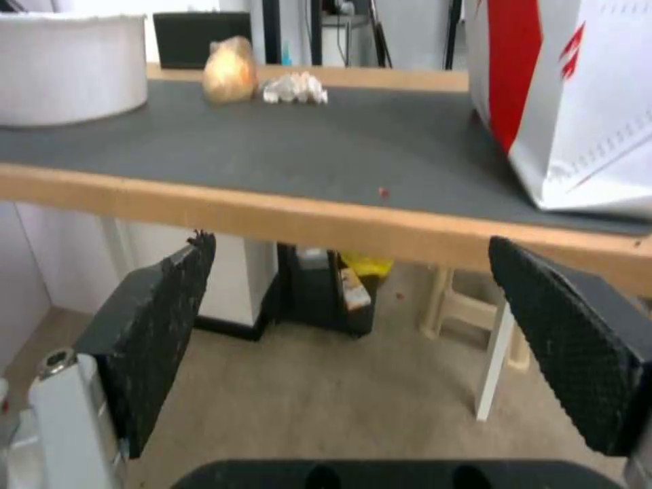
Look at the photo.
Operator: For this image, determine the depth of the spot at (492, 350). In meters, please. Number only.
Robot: 0.966
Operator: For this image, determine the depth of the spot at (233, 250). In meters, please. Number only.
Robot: 1.183
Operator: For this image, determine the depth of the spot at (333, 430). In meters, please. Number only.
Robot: 1.050
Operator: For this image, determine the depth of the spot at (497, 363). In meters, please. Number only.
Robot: 0.974
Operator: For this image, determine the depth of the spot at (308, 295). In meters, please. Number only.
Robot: 1.375
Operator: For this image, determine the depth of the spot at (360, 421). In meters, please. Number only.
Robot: 1.069
